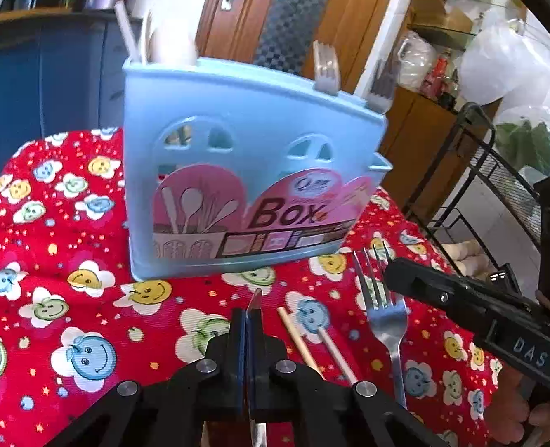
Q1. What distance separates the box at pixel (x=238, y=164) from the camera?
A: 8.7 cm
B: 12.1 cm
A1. B

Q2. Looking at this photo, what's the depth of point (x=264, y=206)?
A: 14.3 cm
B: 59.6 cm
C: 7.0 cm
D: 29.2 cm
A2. A

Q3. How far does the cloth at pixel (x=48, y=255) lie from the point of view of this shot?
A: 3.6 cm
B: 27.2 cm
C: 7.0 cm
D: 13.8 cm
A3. D

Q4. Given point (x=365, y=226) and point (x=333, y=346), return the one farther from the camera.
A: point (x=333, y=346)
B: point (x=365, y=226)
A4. B

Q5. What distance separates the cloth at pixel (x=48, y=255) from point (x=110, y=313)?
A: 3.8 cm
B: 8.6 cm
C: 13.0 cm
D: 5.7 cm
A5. B

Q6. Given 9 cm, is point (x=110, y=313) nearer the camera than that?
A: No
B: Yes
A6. A

